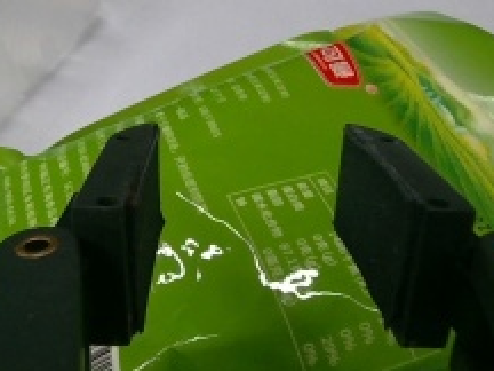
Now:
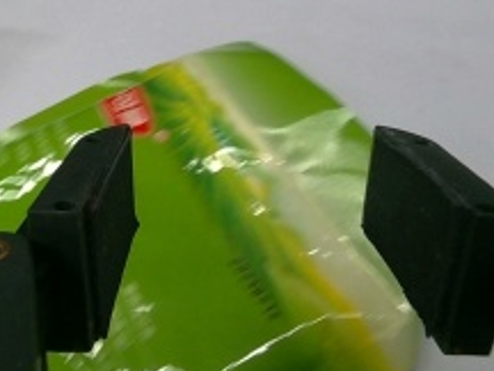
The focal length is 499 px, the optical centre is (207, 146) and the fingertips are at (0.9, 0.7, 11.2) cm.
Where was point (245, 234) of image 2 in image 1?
[475, 188]
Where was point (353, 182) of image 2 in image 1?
out of view
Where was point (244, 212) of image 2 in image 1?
[470, 167]
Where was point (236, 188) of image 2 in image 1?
[457, 144]
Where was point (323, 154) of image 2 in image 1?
out of view
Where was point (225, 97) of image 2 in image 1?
[429, 60]
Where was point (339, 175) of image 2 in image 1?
out of view
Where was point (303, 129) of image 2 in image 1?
out of view
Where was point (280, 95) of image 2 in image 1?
[486, 63]
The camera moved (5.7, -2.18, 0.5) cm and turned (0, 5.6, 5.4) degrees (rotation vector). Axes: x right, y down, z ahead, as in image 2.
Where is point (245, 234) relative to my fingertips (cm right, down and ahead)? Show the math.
Match in image 1: (475, 188)
Lens distortion: small
Without the rotation = (475, 188) rotated by (0, -5.6, -5.4) degrees = (418, 164)
Disparity in x = 418 - 245 = 173 px
Pixels from centre = 418 - 207 = 211 px
Depth = (focal length × move right - pixels from centre × move ahead) / disparity = (499 × 5.7 - 211 × 0.5) / 173 = (2844.3 - 105.5) / 173 = 2738.8 / 173 = 15.8 cm
Right of the camera = (x - centre x) × depth / focal length = (245 - 207) × 15.8 / 499 = 1.2 cm
Down from the camera = (y - centre y) × depth / focal length = (234 - 146) × 15.8 / 499 = 2.8 cm
From the fingertips = (right, down, depth) - fingertips = (1.2, 2.8, 15.8) - (0.9, 0.7, 11.2) = (0.3, 2.1, 4.6) cm
Is that point where the fingertips would close? no
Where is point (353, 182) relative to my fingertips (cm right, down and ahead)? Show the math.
Match in image 1: out of view, so can't triangulate
Depth by eye ≈ 16.9 cm
Right of the camera = (x - centre x) × depth / focal length = (353 - 207) × 16.9 / 499 = 4.9 cm
Down from the camera = (y - centre y) × depth / focal length = (182 - 146) × 16.9 / 499 = 1.2 cm
From the fingertips = (right, down, depth) - fingertips = (4.9, 1.2, 16.9) - (0.9, 0.7, 11.2) = (4.0, 0.5, 5.7) cm
Is that point where the fingertips would close? no
